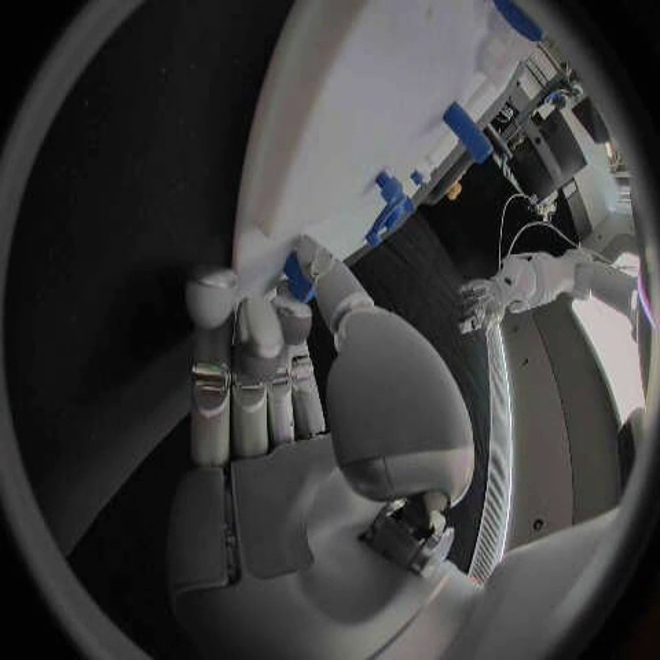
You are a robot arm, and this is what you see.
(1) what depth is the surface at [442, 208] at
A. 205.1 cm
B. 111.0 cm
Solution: A.
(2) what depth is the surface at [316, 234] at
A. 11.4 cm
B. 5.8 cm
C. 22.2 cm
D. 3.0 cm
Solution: A.
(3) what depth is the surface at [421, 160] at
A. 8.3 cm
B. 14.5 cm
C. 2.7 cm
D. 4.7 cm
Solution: B.
